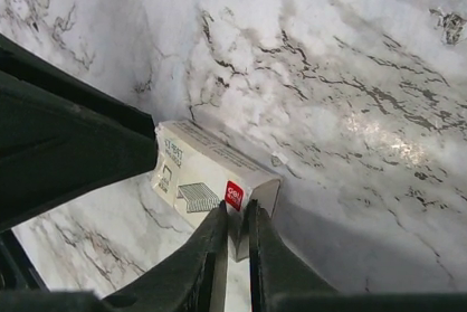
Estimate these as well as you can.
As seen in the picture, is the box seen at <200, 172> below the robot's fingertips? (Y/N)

N

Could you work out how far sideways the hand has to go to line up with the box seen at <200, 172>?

left: 14 mm

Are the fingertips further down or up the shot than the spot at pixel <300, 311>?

up

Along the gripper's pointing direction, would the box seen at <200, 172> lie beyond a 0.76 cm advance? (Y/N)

Y

